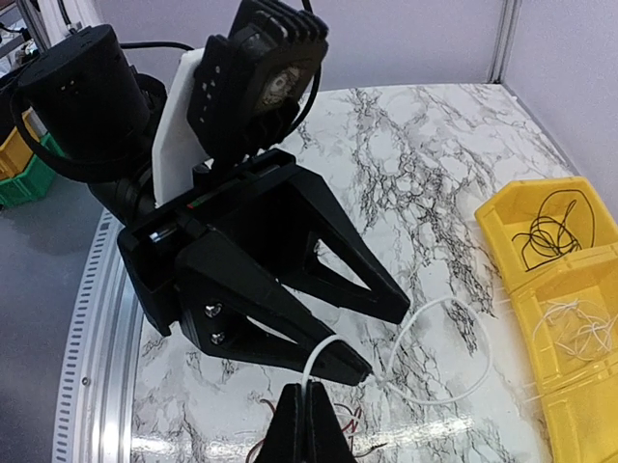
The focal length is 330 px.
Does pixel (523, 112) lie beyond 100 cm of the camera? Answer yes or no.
No.
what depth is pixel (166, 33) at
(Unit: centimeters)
Approx. 58.0 cm.
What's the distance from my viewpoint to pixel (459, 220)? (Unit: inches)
Approx. 16.5 in.
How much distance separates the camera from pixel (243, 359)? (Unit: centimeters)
Approx. 14.2 cm.
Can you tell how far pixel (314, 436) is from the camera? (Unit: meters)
Approx. 0.065 m.
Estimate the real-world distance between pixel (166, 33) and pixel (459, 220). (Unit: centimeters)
Approx. 66.0 cm.
